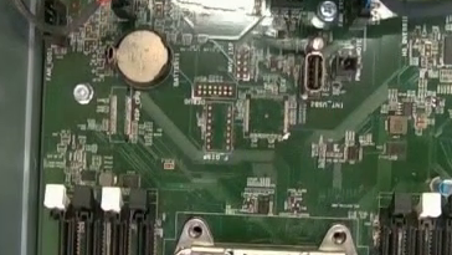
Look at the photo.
Operator: Would the coin battery have to shift to the right or to the left to be centred horizontally in the shot?
Robot: right
Operator: Is the coin battery too wide to go between the gripper's fingers at their full opening of 2 in?
Robot: No
